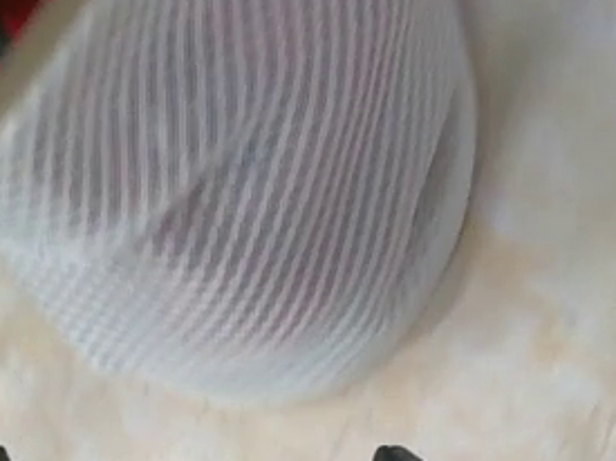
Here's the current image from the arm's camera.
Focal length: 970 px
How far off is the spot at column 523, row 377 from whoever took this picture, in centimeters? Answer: Its depth is about 26.2 centimeters.
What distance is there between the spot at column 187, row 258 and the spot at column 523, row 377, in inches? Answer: approx 4.0 inches
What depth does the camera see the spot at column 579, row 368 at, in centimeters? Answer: The depth is 25.3 centimeters.
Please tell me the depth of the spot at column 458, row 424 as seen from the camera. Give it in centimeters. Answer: Somewhere near 27.2 centimeters.
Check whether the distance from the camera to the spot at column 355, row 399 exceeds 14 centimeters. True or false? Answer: true
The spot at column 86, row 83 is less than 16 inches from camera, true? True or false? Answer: true
